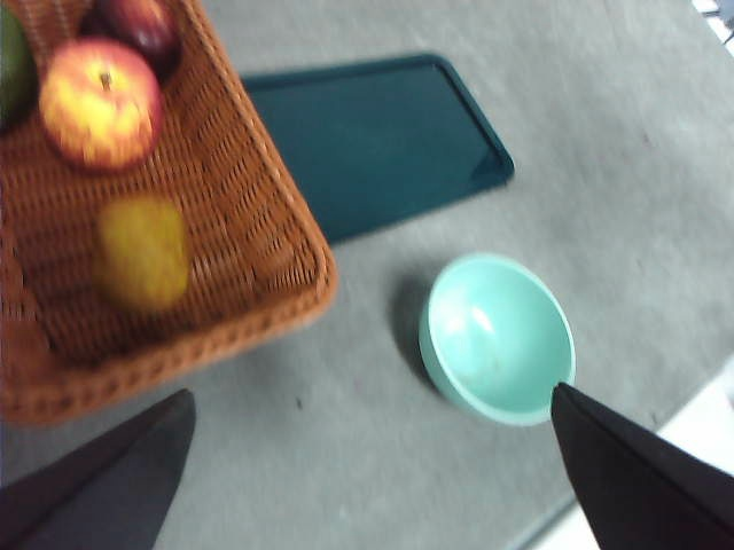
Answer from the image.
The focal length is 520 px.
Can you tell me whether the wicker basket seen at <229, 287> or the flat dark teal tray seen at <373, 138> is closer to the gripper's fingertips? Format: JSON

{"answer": "wicker basket"}

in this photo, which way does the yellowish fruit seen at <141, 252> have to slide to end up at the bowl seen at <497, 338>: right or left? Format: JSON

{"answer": "right"}

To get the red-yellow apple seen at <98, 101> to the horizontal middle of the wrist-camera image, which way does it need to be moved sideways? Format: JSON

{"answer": "right"}

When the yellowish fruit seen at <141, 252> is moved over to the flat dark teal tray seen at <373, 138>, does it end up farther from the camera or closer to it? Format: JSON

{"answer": "farther"}

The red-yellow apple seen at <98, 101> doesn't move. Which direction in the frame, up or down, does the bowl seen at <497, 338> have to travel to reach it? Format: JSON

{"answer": "up"}

